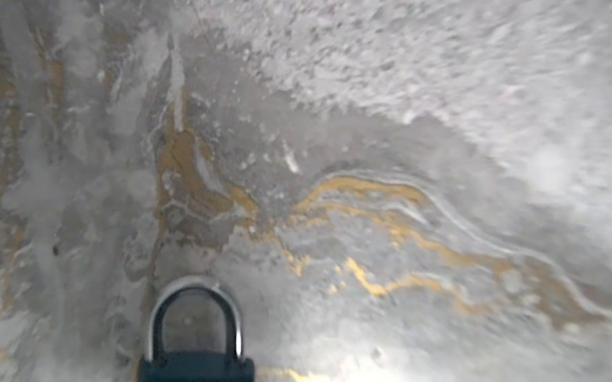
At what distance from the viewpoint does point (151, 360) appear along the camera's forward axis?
8.8 centimetres

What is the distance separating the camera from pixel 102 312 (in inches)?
4.18

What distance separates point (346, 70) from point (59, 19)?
73 mm

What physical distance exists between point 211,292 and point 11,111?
0.216 feet

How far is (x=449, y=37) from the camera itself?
0.398ft

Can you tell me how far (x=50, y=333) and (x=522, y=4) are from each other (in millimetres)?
144

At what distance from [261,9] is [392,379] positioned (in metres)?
0.097

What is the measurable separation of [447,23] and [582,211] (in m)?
0.058

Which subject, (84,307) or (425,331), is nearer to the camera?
(84,307)

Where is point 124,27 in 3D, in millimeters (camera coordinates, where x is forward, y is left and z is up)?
(101, 45, 38)

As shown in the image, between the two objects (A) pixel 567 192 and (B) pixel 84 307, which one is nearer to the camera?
(B) pixel 84 307

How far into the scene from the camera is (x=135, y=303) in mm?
108

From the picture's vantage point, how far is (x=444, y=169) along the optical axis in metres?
0.124

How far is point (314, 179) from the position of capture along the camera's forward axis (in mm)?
116

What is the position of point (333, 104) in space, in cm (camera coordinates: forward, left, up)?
(11.6, -0.6, 2.1)

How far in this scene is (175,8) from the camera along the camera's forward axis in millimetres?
104

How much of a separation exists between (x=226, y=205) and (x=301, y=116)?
0.093 feet

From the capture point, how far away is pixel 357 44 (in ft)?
0.380

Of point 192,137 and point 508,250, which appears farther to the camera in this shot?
point 508,250

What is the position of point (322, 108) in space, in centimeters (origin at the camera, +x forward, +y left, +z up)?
(11.5, -0.3, 2.0)

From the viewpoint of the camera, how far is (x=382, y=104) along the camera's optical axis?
0.119 metres
